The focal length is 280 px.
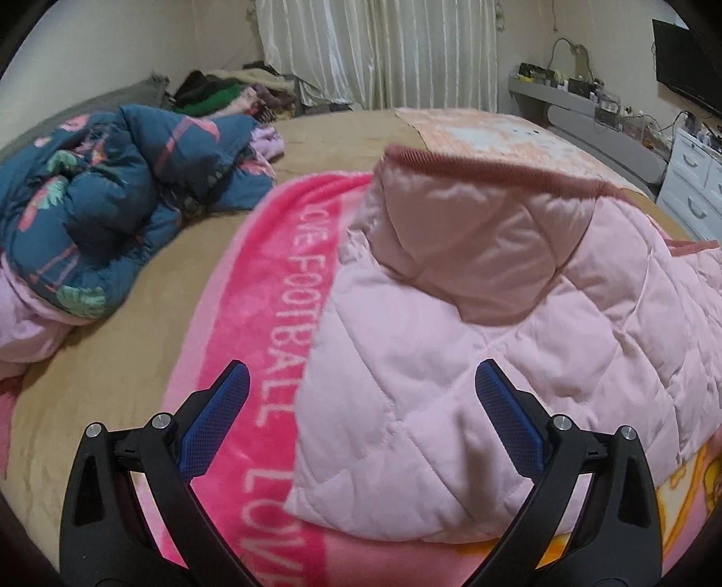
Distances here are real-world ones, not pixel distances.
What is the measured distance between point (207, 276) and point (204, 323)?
0.110m

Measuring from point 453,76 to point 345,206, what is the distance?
8.161 feet

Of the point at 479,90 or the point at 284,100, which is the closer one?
the point at 284,100

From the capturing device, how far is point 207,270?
414 millimetres

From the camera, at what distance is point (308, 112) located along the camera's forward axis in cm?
194.1

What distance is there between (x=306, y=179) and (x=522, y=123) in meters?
1.270

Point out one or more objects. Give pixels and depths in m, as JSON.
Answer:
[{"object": "tan bed", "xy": [136, 325], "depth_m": 0.339}]

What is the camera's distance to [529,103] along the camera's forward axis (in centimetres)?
187.8

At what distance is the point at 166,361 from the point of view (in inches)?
11.35

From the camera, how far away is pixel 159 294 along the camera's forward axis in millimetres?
385

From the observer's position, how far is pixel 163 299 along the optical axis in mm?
375

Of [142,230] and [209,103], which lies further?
[209,103]

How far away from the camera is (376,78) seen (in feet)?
6.167

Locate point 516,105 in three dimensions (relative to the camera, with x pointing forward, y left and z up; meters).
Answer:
(2.068, -1.603, 1.864)

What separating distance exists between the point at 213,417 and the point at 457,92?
2886 millimetres

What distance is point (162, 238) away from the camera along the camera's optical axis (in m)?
0.477

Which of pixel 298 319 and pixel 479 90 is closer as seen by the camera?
pixel 298 319

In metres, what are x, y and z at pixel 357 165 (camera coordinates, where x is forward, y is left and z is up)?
(0.664, 0.008, 0.313)
